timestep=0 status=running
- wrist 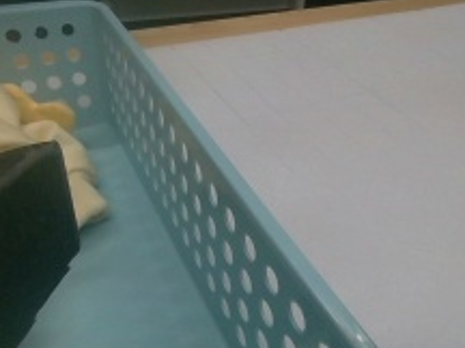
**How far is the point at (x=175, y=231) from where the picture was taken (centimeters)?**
About 23.6 cm

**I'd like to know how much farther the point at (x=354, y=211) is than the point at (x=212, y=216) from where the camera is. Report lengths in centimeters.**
About 8.8 cm

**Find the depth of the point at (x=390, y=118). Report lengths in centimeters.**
About 35.4 cm

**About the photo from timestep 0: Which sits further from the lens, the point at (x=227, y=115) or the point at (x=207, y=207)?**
The point at (x=227, y=115)

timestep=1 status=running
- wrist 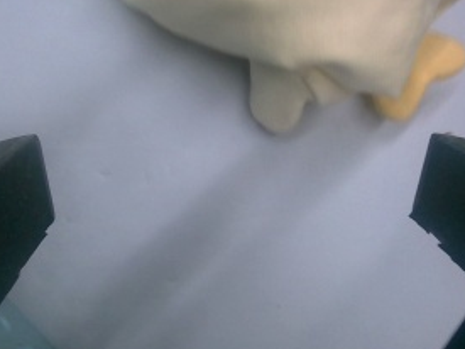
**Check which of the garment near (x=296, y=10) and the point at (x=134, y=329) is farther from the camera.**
The point at (x=134, y=329)

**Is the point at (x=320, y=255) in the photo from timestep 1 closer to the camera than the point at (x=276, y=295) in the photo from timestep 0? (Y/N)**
N

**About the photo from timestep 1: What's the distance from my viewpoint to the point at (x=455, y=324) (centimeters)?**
About 17.9 cm

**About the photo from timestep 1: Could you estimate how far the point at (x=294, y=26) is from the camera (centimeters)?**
About 13.3 cm

